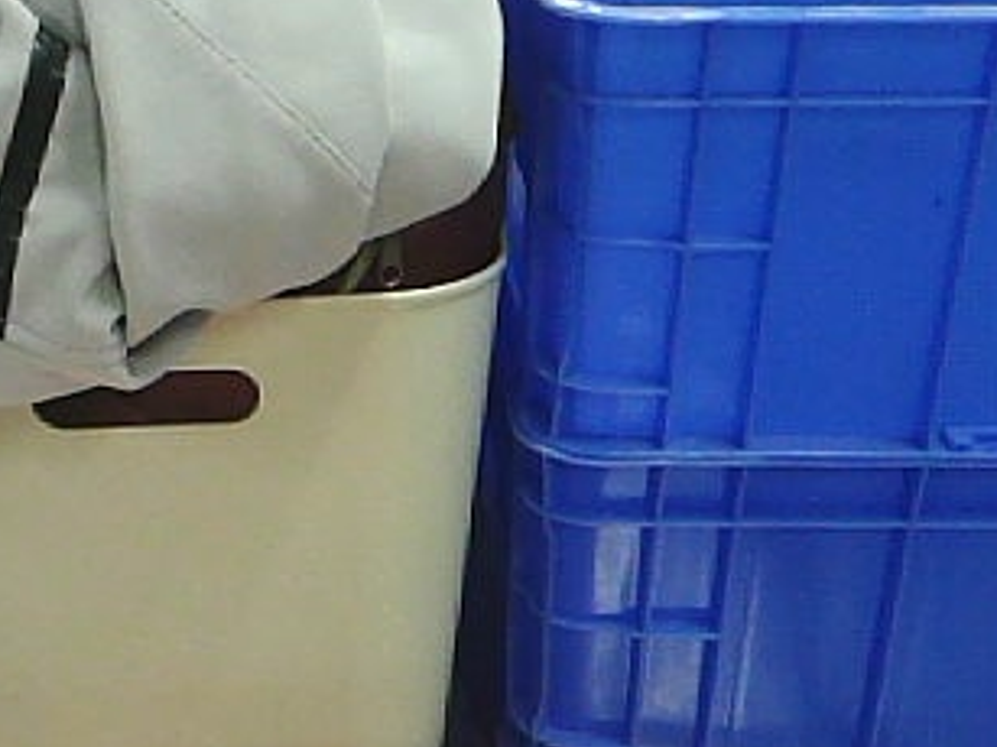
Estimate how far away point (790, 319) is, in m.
0.559
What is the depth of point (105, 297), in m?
0.435
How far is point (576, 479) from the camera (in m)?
0.588
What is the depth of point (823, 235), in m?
0.547
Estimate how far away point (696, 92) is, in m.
0.519
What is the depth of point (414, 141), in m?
0.462
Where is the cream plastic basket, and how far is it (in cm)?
(287, 589), 58.6 cm
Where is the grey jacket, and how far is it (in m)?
(112, 14), 0.411 m
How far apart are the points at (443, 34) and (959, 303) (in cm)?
21.5
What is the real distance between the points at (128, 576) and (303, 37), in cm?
22.2
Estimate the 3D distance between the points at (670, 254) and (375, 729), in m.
0.214
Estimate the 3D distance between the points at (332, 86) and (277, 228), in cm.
4.2
